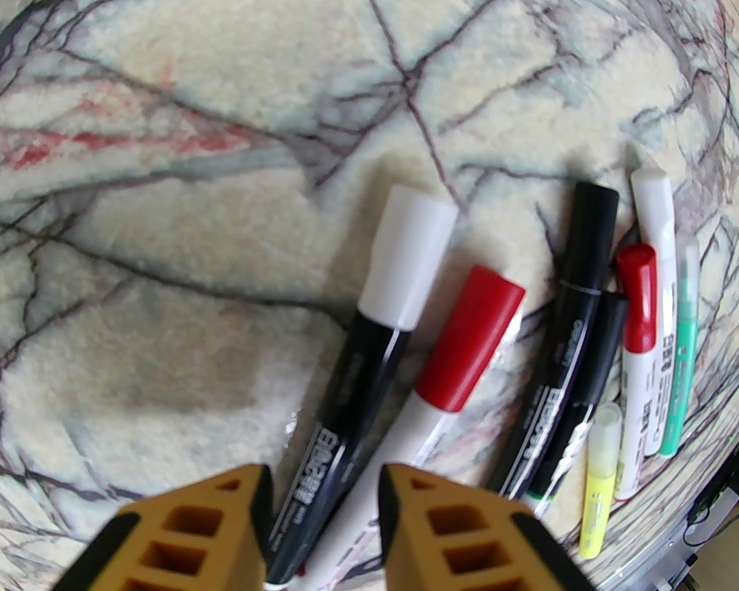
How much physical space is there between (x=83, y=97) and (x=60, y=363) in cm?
7.4

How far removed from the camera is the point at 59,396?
9.2 cm

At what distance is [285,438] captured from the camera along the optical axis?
113 mm

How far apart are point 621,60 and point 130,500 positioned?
231mm

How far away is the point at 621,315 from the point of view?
0.379ft

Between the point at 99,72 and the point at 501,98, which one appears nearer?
the point at 99,72

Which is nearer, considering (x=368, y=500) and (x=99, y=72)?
(x=99, y=72)

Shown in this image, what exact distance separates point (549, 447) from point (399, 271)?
93mm

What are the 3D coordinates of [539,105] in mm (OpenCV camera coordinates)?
(51, -54, 102)

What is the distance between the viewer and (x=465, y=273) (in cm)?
11.0

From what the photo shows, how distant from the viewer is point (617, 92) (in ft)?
0.352

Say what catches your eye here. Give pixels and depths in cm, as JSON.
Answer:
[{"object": "white barrel", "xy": [399, 447], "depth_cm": 11.0}, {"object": "black barrel", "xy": [350, 405], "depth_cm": 9.8}, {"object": "pen caps", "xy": [592, 221], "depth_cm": 10.4}, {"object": "red cap", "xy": [469, 337], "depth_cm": 10.3}, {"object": "white cap", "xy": [408, 258], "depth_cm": 9.2}]

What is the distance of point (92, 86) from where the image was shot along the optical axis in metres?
0.072

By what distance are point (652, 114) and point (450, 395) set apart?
13.1 centimetres

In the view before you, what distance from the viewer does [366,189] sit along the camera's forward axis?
0.097 m

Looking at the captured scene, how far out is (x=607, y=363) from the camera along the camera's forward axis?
119 mm

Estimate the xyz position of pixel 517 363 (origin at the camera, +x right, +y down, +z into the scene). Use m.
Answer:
(0.048, 0.022, 0.125)
